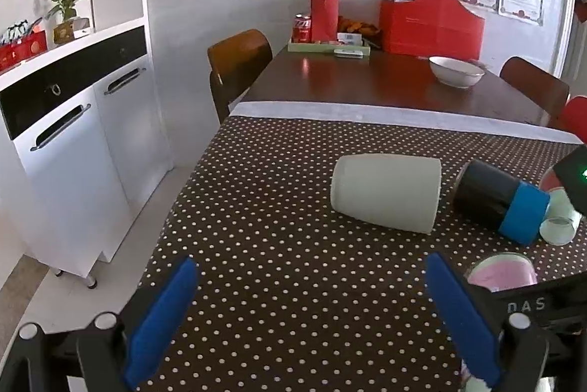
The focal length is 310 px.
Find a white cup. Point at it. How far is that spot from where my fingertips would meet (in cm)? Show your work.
Where the fingertips would meet: at (309, 253), depth ~ 13.1 cm
White cup: at (392, 191), depth ~ 29.1 cm
Forward = object depth - fingertip depth = 29.1 - 13.1 = 16.0 cm
Right of the fingertips ~ 8.0 cm
Down from the fingertips ~ -1.7 cm
Straight-line distance = sqrt(forward**2 + right**2 + down**2) = sqrt(16.0**2 + 8.0**2 + (-1.7)**2) = 18.0 cm
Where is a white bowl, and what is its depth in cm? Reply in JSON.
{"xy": [456, 73], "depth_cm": 76.6}
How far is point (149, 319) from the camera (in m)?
0.073
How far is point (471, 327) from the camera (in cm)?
7.6
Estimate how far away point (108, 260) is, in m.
1.121
